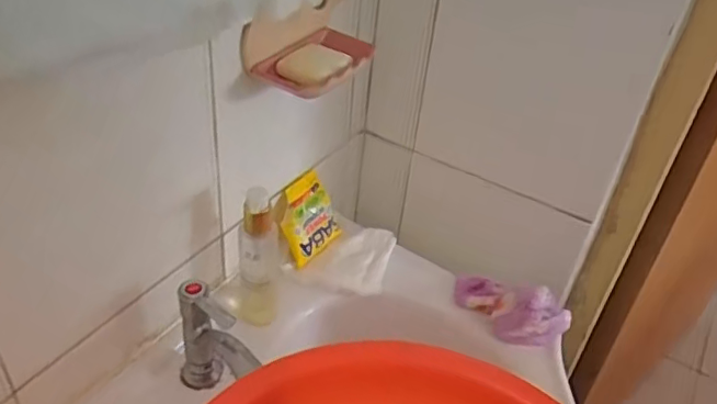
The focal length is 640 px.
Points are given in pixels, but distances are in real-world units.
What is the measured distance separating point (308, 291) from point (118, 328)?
22.7 centimetres

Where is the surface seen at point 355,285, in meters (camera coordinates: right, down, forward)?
(-0.003, 0.099, 0.752)

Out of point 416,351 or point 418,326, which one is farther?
point 418,326

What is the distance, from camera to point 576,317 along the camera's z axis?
894 mm

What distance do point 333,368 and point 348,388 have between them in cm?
2.4

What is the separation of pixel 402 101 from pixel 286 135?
16.1 centimetres

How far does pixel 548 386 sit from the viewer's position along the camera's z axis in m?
0.74

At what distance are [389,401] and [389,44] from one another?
0.46 metres

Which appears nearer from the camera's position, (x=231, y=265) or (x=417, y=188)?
(x=231, y=265)

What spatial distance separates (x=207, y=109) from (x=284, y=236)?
22.1cm

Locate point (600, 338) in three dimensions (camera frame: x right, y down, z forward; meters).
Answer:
(0.357, 0.202, 0.939)

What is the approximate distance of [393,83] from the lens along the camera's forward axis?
2.753 ft

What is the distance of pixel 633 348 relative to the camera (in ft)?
6.04

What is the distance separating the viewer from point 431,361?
54.9 centimetres

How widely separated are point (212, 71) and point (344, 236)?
324 millimetres

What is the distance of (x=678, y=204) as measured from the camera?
2.765 feet

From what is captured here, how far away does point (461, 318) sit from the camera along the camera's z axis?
2.443ft

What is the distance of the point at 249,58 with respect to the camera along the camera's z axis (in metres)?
0.61

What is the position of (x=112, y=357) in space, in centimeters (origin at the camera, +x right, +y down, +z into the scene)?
(-23.6, 14.9, 61.0)

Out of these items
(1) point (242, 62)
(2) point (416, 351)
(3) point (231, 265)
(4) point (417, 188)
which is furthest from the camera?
(4) point (417, 188)

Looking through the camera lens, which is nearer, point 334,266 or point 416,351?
point 416,351

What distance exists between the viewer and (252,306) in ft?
2.27

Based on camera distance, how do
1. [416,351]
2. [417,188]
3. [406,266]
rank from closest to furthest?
[416,351]
[406,266]
[417,188]
